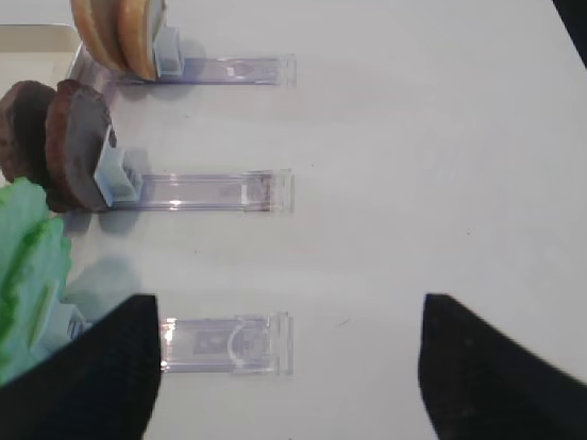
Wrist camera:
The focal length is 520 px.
how much further does the gripper need to advance to be level with the green lettuce at pixel column 12, row 281
1. 52.0 centimetres
2. 24.7 centimetres
3. 11.7 centimetres
4. 109.5 centimetres
3
Operator question: is the green lettuce at pixel column 12, row 281 to the gripper's left in this view?
1. No
2. Yes
2
